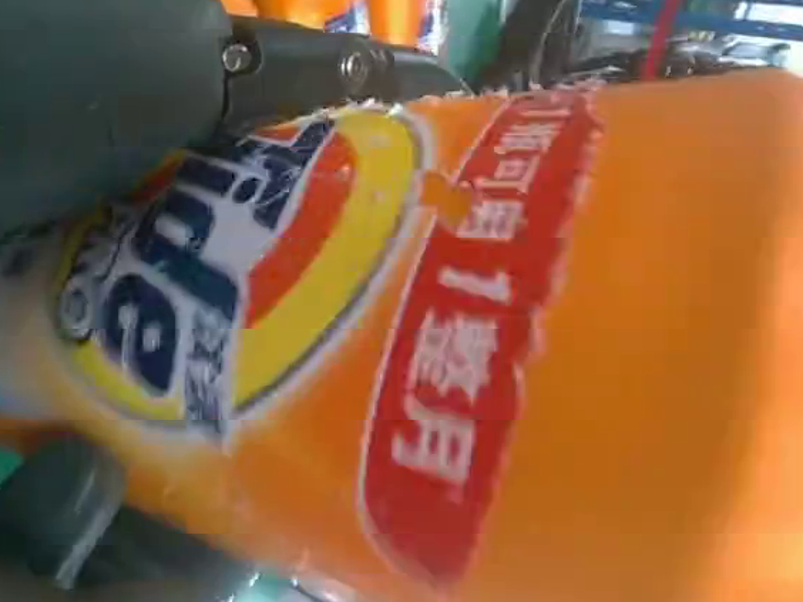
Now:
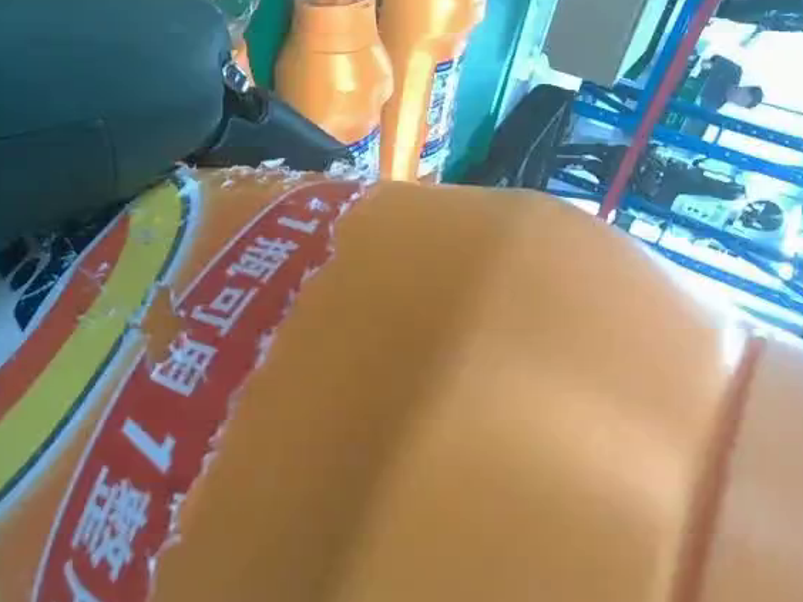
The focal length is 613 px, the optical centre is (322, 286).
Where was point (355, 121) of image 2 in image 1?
out of view
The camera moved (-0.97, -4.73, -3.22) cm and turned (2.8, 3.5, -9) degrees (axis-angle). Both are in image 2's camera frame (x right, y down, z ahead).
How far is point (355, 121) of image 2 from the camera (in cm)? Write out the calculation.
In image 1: out of view, so can't triangulate
Depth by eye: about 38.1 cm
